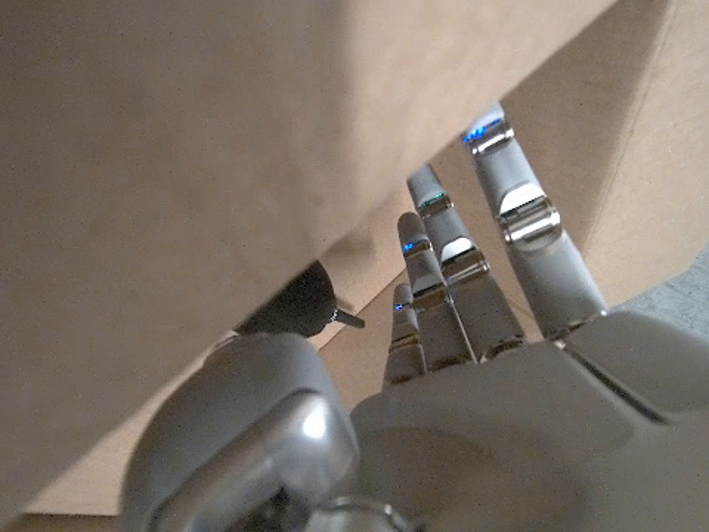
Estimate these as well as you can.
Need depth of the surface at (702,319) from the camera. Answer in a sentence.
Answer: The distance between the camera and the surface at (702,319) comes out to 32.5 in.
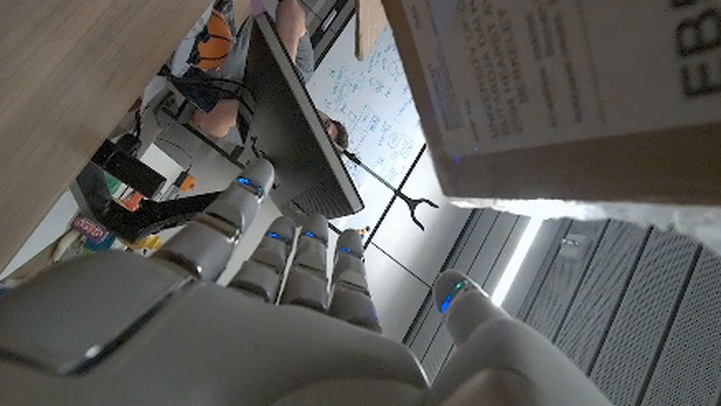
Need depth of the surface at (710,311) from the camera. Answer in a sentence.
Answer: The distance between the camera and the surface at (710,311) comes out to 45.1 in.
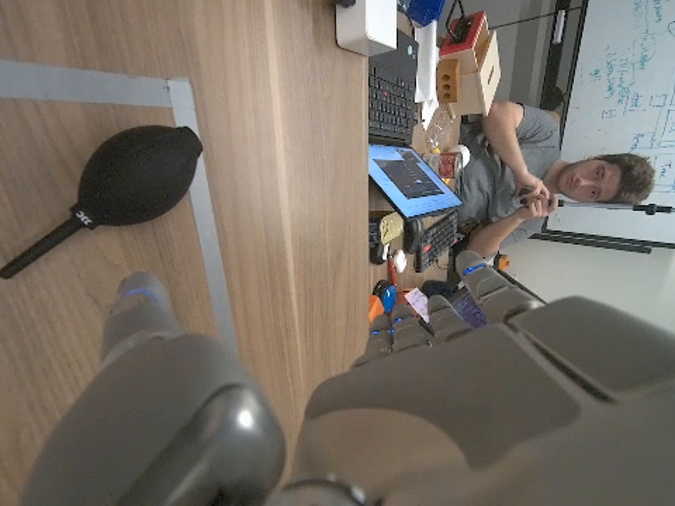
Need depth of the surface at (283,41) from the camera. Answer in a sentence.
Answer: The distance between the camera and the surface at (283,41) comes out to 13.0 in.
